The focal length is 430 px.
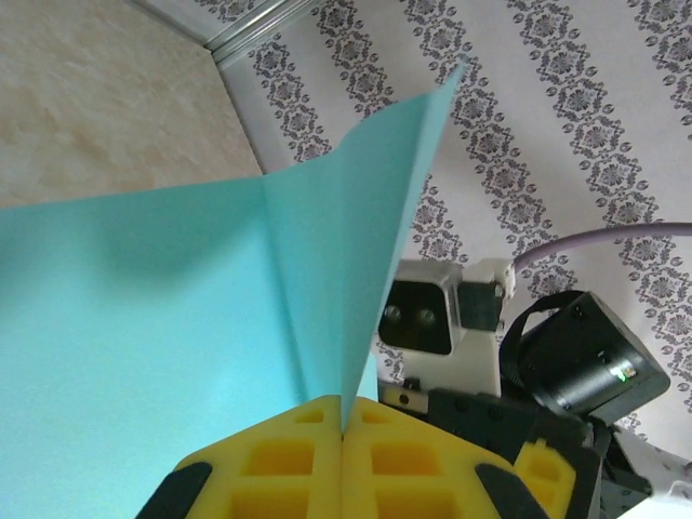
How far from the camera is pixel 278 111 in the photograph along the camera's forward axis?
0.751 m

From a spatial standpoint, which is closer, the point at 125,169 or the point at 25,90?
the point at 25,90

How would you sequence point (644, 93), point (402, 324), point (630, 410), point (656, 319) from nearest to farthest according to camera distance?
point (402, 324), point (630, 410), point (644, 93), point (656, 319)

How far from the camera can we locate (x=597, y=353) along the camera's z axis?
0.227 m

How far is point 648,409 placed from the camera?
640 mm

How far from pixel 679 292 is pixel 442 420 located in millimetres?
604

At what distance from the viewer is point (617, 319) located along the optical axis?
0.240 meters

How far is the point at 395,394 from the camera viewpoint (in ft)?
0.747

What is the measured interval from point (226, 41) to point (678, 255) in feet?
2.587

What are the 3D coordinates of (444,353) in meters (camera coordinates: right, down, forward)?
(0.050, 0.042, 0.199)

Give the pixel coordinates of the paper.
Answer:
(162,324)

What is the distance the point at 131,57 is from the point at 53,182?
23.9cm

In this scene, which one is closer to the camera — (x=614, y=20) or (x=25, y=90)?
(x=25, y=90)

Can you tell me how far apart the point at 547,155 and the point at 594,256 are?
168 mm

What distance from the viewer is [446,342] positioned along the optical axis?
0.197 m

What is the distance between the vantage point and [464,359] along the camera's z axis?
209 mm

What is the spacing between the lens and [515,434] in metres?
0.180

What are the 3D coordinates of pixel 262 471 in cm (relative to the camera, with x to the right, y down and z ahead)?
(-1.3, 3.5, 7.2)
